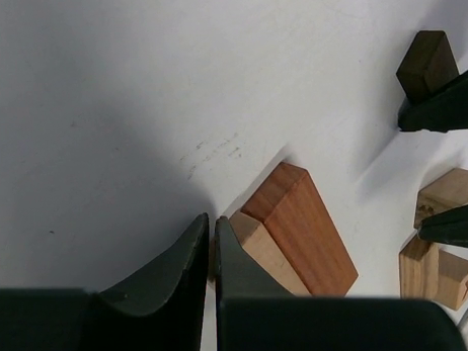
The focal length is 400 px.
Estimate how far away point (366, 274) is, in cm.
25.2
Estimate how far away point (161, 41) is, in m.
0.12
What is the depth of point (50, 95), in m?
0.10
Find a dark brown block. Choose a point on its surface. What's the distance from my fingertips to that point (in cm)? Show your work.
Where the fingertips would meet: at (210, 221), depth ≈ 14.9 cm
Dark brown block: at (429, 68), depth ≈ 20.3 cm
Ahead = object depth − fingertip depth = 20.3 − 14.9 = 5.4 cm
Right of the fingertips ≈ 11.1 cm
Down from the fingertips ≈ -7.3 cm
Total distance = √(ahead² + right² + down²) = √(5.4² + 11.1² + (-7.3)²) = 14.3 cm
